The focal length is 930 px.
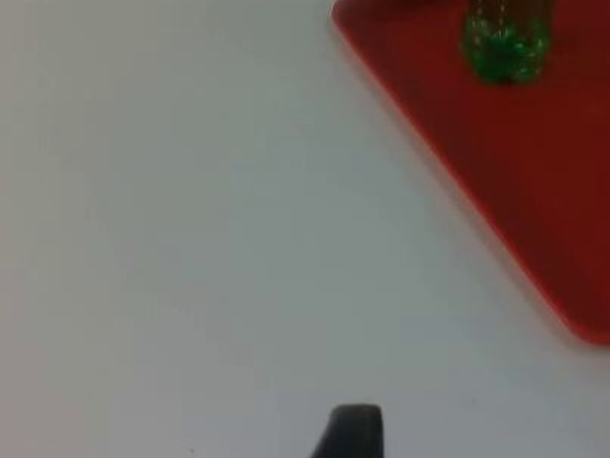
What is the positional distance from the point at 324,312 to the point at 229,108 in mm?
182

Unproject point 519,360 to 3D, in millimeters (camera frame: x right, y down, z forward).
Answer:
(111, 68, 476)

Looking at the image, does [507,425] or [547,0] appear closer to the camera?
[507,425]

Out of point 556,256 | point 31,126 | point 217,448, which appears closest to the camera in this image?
point 217,448

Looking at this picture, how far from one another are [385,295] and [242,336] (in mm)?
80

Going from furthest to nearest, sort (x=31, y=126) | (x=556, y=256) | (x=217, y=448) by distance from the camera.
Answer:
(x=31, y=126) > (x=556, y=256) > (x=217, y=448)

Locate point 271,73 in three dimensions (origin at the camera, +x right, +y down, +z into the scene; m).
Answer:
(-0.023, -0.108, 0.643)

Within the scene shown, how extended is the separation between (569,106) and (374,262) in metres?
0.189

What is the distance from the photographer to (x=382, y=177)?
57.1 centimetres

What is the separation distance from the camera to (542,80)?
24.64 inches

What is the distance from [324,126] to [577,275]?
19.3cm

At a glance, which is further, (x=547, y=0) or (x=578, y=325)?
(x=547, y=0)

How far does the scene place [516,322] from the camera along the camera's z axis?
49.2cm

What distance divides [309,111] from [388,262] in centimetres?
14.0

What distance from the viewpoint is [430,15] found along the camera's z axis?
2.230 feet

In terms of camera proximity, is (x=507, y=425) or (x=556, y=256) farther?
(x=556, y=256)

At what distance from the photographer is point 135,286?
520mm

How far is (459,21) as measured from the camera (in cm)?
67.4

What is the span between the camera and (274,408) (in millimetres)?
464

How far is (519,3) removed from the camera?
1.900 ft

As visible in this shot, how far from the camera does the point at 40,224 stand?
1.818 ft

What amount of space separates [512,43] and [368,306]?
217mm

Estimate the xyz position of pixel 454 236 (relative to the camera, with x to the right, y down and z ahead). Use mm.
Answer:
(87, 4, 536)
